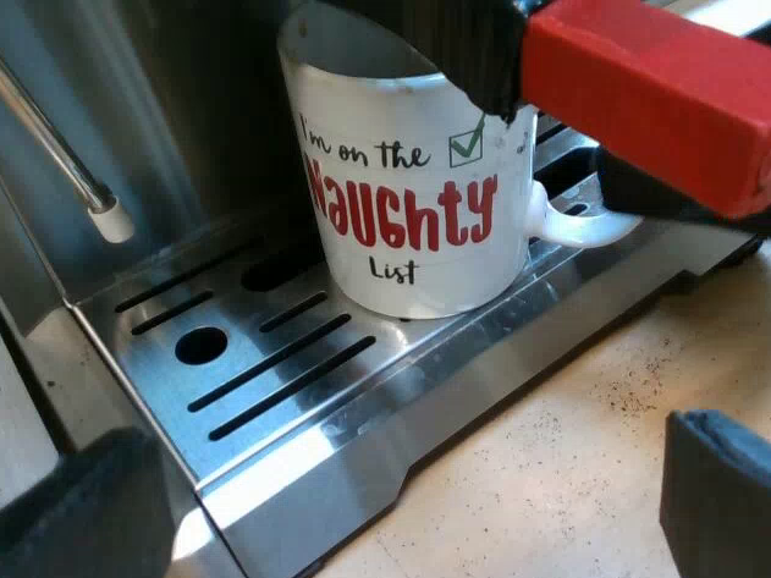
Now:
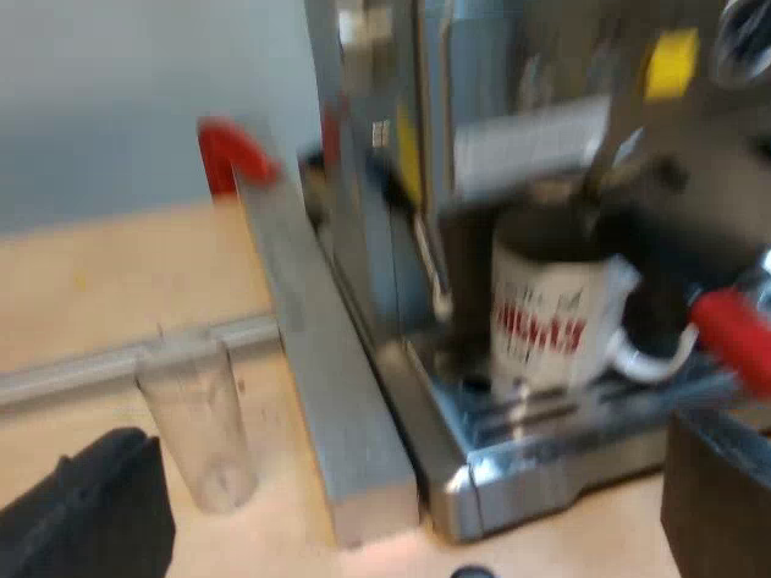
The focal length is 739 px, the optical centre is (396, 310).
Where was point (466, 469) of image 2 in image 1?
[198, 511]
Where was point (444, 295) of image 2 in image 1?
[109, 206]
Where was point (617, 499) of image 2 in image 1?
[471, 462]
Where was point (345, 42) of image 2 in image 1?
out of view
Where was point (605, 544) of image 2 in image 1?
[470, 546]
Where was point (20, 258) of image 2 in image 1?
out of view
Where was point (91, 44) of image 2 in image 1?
out of view
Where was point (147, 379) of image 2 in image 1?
out of view
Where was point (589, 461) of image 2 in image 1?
[414, 422]
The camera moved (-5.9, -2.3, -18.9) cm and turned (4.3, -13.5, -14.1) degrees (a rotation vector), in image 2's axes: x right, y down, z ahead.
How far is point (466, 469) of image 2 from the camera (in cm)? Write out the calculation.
In image 1: (198, 511)
Lens distortion: small
Without the rotation = (198, 511) rotated by (-4.3, 13.5, 14.1) degrees = (325, 529)
Parallax in x = 325 - 466 = -141 px
Pixels from centre = 325 - 396 = -71 px
Depth = (focal length * move right - pixels from centre * move ahead) / parallax = (739 * (-5.9) - (-71) * (-18.9)) / (-141) = (-4360.1 - 1341.9) / (-141) = -5702 / (-141) = 40.4 cm
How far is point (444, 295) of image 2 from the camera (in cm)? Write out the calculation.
In image 1: (109, 206)
Lens distortion: small
Without the rotation = (109, 206) rotated by (-4.3, 13.5, 14.1) degrees = (321, 224)
Parallax in x = 321 - 444 = -123 px
Pixels from centre = 321 - 396 = -75 px
Depth = (focal length * move right - pixels from centre * move ahead) / parallax = (739 * (-5.9) - (-75) * (-18.9)) / (-123) = (-4360.1 - 1417.5) / (-123) = -5777.6 / (-123) = 47.0 cm
